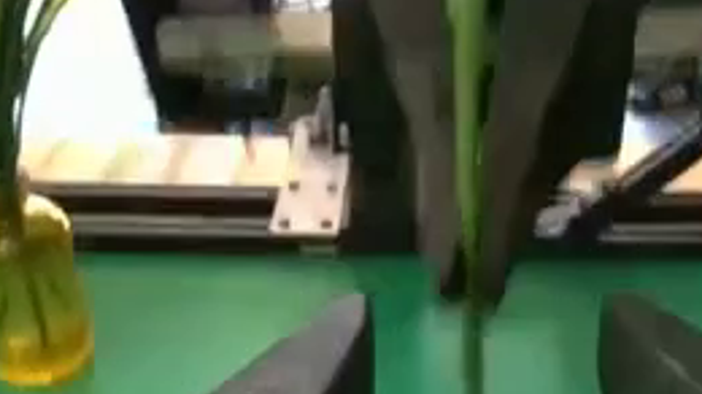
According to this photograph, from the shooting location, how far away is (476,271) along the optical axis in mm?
162

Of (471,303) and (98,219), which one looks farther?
(98,219)

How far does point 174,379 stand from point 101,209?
20.7cm

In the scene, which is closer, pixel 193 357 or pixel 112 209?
pixel 193 357

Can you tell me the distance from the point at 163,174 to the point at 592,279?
35.9 centimetres

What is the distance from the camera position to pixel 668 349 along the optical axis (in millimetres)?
85

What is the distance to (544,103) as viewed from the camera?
180 millimetres

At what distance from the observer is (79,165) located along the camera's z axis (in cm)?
75.3

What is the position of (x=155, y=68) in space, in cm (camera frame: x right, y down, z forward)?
(-5.1, -3.4, 23.4)

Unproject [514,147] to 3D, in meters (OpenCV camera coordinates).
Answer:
(0.033, -0.010, 0.174)

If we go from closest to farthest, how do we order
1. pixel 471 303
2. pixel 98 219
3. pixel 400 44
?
pixel 471 303 → pixel 400 44 → pixel 98 219

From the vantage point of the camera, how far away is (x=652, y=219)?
659 millimetres

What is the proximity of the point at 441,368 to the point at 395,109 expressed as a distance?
0.359 metres

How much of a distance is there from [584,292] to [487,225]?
0.466 meters

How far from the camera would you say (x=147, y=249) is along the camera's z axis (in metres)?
0.656

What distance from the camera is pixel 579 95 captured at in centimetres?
19.8

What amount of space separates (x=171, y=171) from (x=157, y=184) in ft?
0.125

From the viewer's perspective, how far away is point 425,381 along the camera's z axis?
53.4 centimetres

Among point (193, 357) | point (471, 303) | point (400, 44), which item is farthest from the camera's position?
point (193, 357)

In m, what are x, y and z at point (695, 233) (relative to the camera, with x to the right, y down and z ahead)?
(0.261, 0.028, 0.646)

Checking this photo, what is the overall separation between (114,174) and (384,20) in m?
0.583

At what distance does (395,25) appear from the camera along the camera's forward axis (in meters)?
0.195
